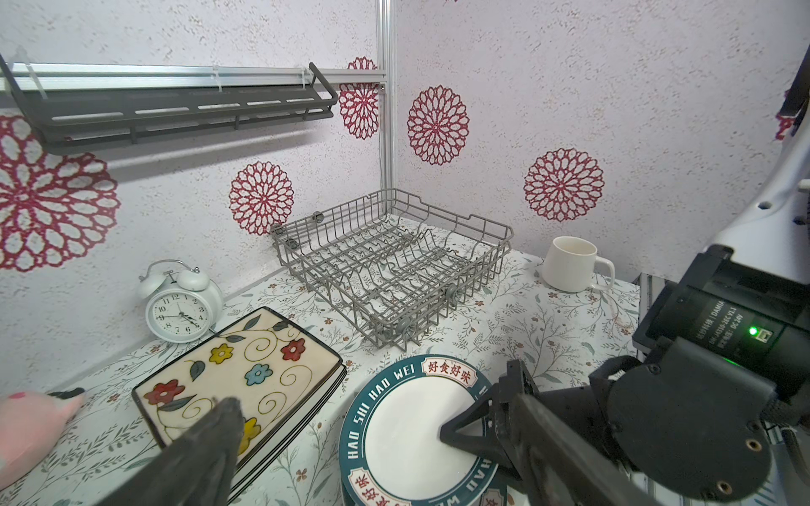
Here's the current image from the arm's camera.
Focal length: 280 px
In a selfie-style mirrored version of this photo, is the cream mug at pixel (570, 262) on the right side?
no
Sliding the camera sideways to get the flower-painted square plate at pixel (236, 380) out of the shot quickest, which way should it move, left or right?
right
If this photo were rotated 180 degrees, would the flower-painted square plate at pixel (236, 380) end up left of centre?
no
